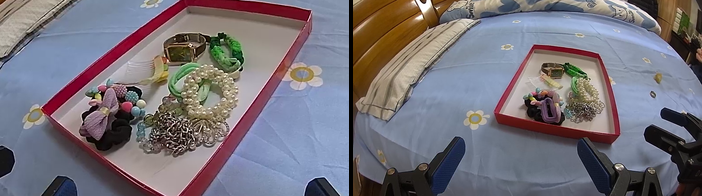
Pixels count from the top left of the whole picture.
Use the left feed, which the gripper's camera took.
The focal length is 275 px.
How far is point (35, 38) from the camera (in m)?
0.559
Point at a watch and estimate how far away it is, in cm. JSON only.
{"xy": [183, 50], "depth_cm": 32.3}
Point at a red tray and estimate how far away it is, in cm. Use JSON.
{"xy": [190, 195], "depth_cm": 18.1}
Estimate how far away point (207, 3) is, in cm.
41.3
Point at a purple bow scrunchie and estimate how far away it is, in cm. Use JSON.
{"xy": [102, 125], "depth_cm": 24.1}
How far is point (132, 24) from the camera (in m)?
0.455
